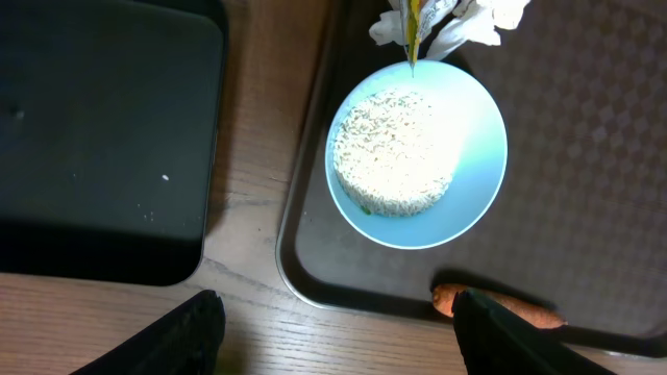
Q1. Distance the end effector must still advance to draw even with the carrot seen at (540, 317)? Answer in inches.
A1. 5.5 in

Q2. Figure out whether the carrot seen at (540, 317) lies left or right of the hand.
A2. right

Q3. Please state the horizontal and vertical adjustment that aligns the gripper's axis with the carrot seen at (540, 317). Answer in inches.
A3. right 6.9 in and down 6.1 in

